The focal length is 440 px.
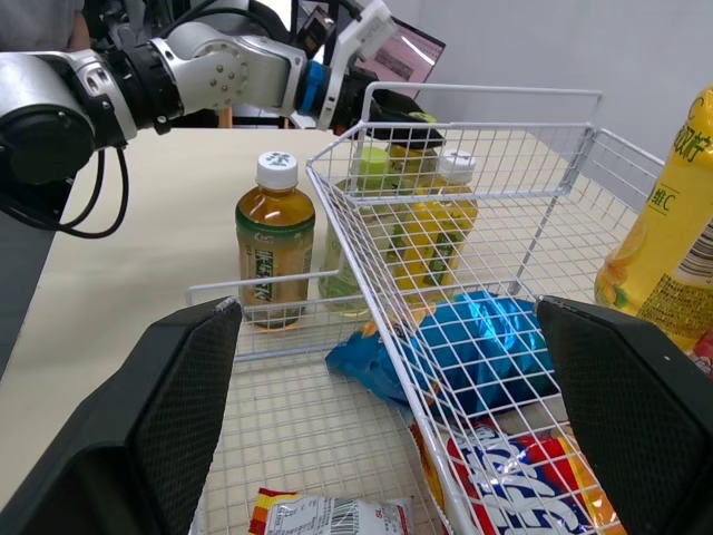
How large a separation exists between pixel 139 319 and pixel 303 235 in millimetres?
165

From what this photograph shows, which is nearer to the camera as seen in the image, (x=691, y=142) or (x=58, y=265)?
(x=691, y=142)

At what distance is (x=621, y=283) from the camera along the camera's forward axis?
0.214 m

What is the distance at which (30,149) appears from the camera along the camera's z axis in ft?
0.877

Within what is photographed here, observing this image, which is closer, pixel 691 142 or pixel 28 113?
pixel 691 142

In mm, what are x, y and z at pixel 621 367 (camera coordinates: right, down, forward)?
(43, 16, 71)

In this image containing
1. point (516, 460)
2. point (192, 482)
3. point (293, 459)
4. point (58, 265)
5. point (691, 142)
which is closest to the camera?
point (192, 482)

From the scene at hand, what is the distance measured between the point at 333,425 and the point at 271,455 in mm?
49

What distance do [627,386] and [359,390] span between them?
286mm

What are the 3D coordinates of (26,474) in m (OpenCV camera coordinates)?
(-0.204, 0.126, 0.265)

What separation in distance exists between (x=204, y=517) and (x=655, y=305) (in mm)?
272

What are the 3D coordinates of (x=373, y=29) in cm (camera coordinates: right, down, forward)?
(1.2, -19.6, 35.7)

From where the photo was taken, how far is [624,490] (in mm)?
72

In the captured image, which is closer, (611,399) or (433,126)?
(611,399)

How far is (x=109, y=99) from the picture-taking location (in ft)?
0.992

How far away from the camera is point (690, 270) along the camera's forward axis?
18.7 centimetres

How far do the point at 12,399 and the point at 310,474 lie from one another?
0.214 meters

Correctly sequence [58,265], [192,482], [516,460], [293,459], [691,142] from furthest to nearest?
[58,265], [293,459], [516,460], [691,142], [192,482]

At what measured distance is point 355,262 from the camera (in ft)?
0.610

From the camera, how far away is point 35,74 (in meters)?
0.275

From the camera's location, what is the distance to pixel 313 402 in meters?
0.328

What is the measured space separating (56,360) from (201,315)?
326 mm

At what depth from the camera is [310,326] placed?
0.382 metres
